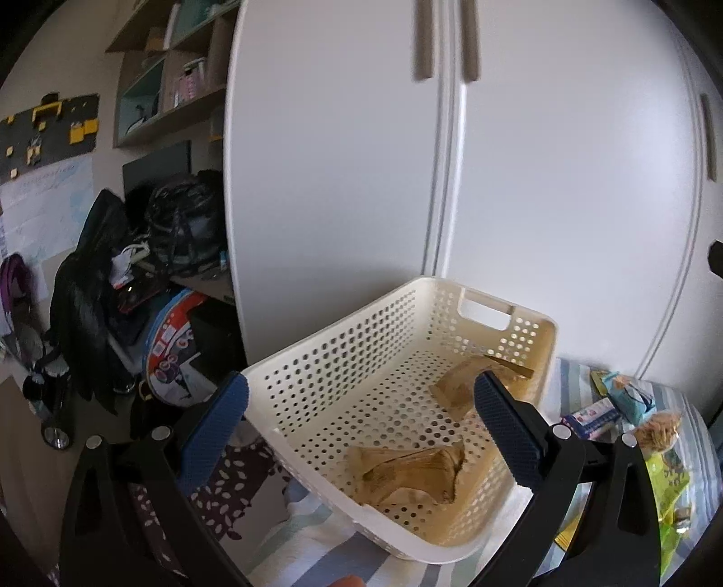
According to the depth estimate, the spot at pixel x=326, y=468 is 22 centimeters from the camera.
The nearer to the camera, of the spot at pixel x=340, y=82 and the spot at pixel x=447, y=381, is the spot at pixel x=447, y=381.
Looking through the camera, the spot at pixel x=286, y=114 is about 39 centimeters away.
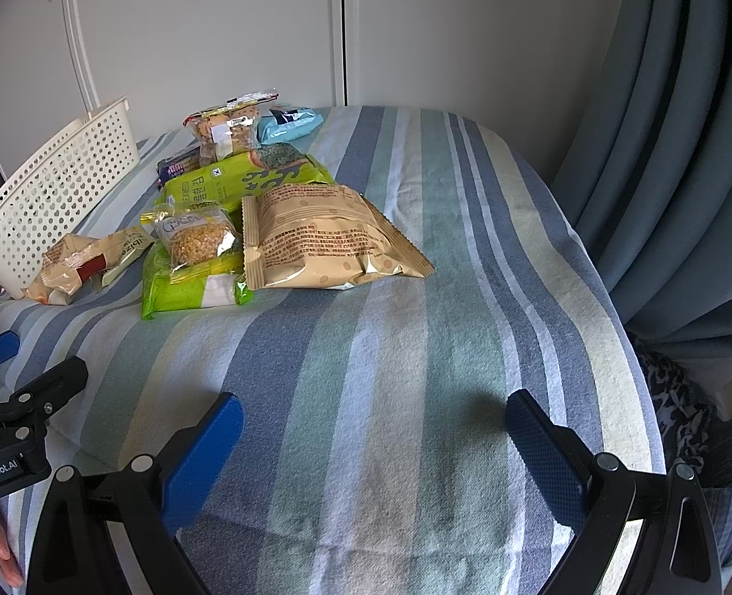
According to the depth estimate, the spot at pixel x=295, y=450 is 11 centimeters from the camera.
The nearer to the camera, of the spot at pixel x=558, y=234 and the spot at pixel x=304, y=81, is the spot at pixel x=558, y=234.
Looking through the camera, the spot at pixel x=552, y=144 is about 42 centimeters away.
